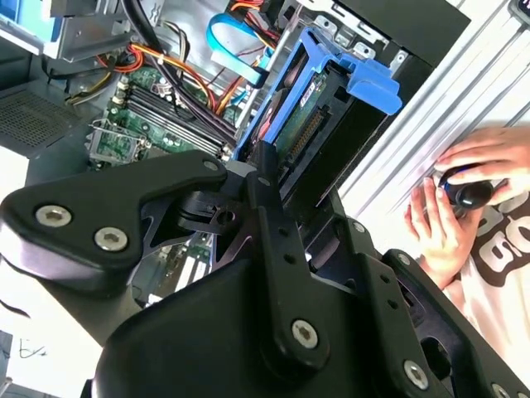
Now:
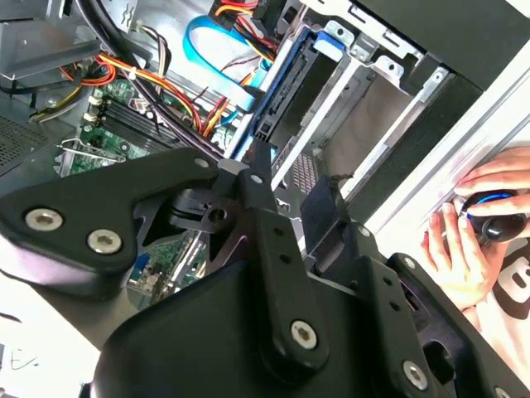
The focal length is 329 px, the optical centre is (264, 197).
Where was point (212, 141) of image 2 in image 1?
[224, 118]
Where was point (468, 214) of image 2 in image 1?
[444, 186]
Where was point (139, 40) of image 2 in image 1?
[161, 34]
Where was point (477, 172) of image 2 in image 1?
[453, 150]
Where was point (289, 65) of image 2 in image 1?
[288, 52]
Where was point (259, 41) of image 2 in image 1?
[264, 33]
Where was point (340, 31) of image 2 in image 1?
[326, 24]
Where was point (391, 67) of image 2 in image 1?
[366, 51]
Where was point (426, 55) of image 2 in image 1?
[391, 41]
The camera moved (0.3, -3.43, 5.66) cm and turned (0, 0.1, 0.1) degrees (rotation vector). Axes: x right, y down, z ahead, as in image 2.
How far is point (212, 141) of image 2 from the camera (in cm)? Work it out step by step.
Match in image 1: (224, 118)
Lens distortion: small
Corrected for the turn = (224, 118) rotated by (0, -0.1, -0.1) degrees = (223, 118)
Disparity in y = 118 - 141 = -23 px
Pixels from centre = 118 - 197 = -79 px
Depth = (focal length × move down - pixels from centre × move ahead) / disparity = (329 × (-3.43) - (-79) × 5.66) / (-23) = (-1128.47 - (-447.14)) / (-23) = -681.33 / (-23) = 29.6 cm
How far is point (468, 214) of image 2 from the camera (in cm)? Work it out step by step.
Match in image 1: (444, 186)
Lens distortion: small
Corrected for the turn = (444, 186) rotated by (0, -0.1, -0.1) degrees = (443, 186)
Disparity in y = 186 - 214 = -28 px
Pixels from centre = 186 - 197 = -11 px
Depth = (focal length × move down - pixels from centre × move ahead) / disparity = (329 × (-3.43) - (-11) × 5.66) / (-28) = (-1128.47 - (-62.26)) / (-28) = -1066.21 / (-28) = 38.1 cm
